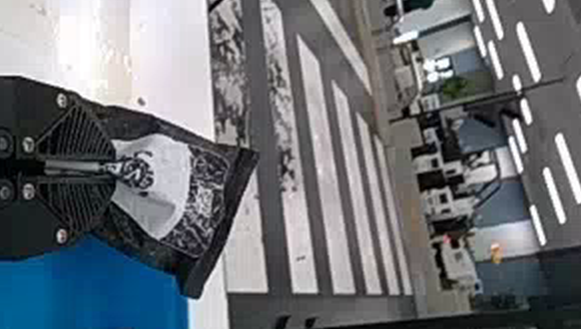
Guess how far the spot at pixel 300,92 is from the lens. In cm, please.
The distance between the lens and the spot at pixel 300,92 is 353.6 centimetres.
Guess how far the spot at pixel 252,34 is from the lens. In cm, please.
The distance between the lens and the spot at pixel 252,34 is 288.2 centimetres.
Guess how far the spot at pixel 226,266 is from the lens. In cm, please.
The distance between the lens and the spot at pixel 226,266 is 190.4 centimetres.
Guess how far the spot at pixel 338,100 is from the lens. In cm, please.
The distance between the lens and the spot at pixel 338,100 is 473.8 centimetres.
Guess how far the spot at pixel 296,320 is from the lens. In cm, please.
The distance between the lens and the spot at pixel 296,320 is 240.5 centimetres.
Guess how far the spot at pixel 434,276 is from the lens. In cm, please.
The distance between the lens and the spot at pixel 434,276 is 700.0 centimetres.
